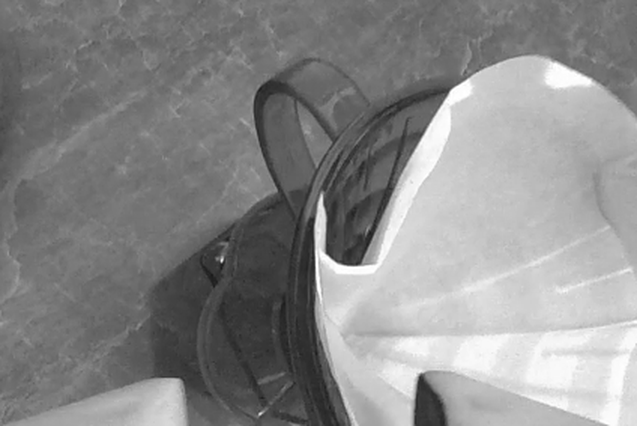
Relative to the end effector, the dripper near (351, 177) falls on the right.
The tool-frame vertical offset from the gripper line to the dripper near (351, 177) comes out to 19mm up.
